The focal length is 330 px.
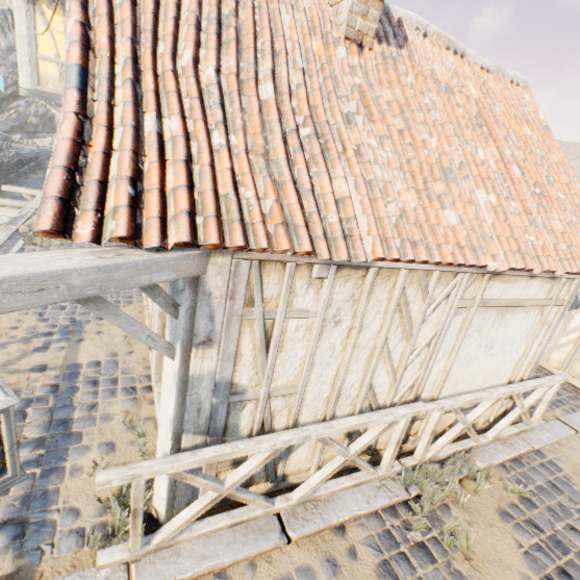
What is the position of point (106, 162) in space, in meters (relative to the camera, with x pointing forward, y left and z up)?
(2.22, 1.21, 0.84)

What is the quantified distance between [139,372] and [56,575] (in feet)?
9.17

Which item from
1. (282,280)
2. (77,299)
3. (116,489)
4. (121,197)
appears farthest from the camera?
(116,489)

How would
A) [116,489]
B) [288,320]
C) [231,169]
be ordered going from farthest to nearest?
[116,489]
[288,320]
[231,169]

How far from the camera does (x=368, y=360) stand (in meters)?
3.73

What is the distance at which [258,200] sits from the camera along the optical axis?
2604 millimetres

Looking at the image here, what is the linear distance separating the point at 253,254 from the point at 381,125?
237 cm

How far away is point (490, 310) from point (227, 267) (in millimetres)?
3644

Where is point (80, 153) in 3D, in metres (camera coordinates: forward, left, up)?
(2.16, 1.34, 0.88)

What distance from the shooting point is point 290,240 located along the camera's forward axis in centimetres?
259

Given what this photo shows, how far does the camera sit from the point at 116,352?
18.9ft

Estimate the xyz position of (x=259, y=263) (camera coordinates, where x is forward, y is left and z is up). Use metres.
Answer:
(2.65, 0.24, 0.21)

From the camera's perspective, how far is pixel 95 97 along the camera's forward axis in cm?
239

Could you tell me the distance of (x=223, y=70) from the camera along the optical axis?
3.03 meters

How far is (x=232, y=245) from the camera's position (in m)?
2.38

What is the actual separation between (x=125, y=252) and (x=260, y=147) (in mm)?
1441

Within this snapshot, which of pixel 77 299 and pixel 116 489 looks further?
pixel 116 489

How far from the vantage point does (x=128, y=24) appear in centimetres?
267

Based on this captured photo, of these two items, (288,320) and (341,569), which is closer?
(288,320)

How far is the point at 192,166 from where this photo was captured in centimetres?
249

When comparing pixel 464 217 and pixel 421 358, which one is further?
pixel 421 358

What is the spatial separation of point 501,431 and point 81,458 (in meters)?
5.97

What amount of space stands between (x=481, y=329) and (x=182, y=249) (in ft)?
13.2
